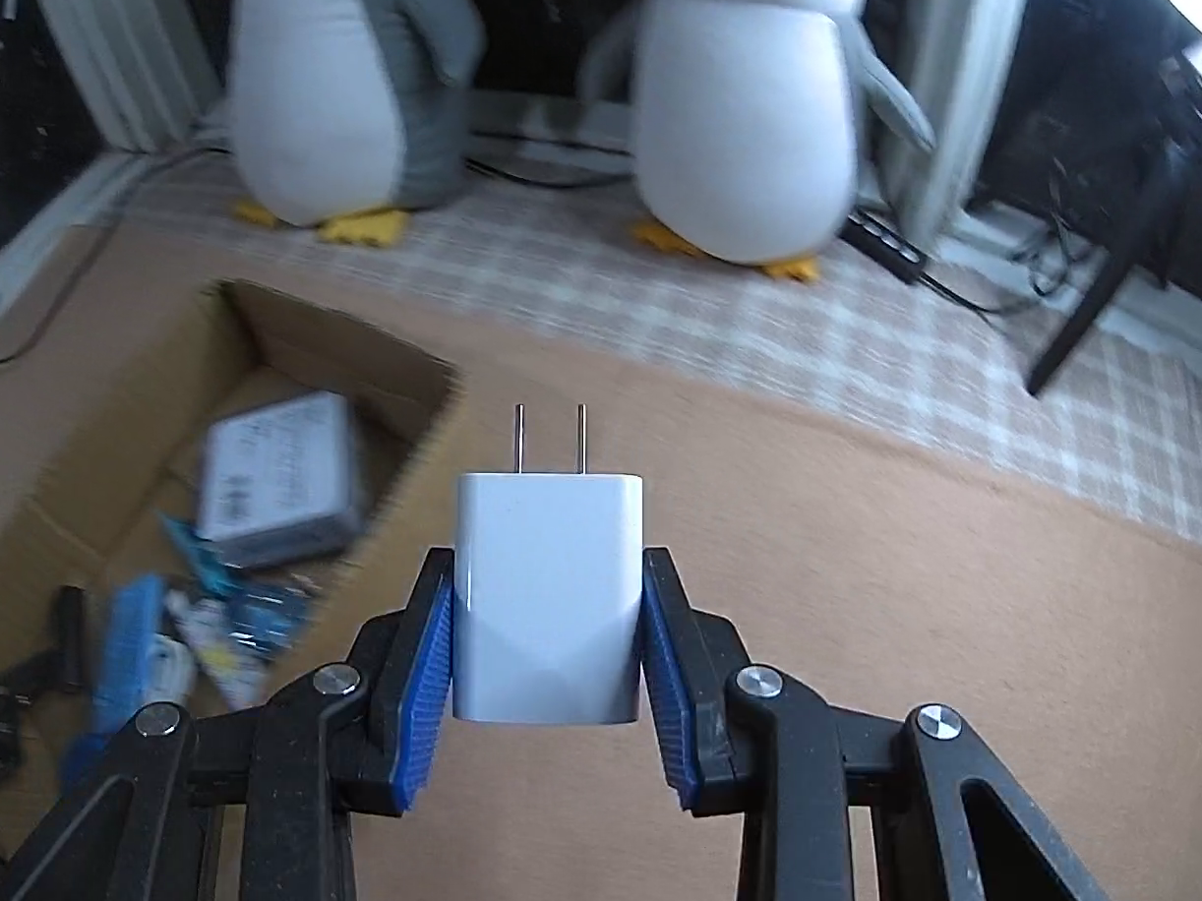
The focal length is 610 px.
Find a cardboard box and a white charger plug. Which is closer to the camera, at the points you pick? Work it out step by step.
Cardboard box: pixel (337, 356), depth ≈ 25.6 cm
White charger plug: pixel (549, 592), depth ≈ 10.2 cm
Comparison: 10.2 < 25.6
Answer: white charger plug
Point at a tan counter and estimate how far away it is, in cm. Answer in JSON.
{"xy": [888, 612], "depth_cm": 20.1}
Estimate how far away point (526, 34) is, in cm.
37.8
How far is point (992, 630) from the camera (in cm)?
18.6
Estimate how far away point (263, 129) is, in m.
0.325
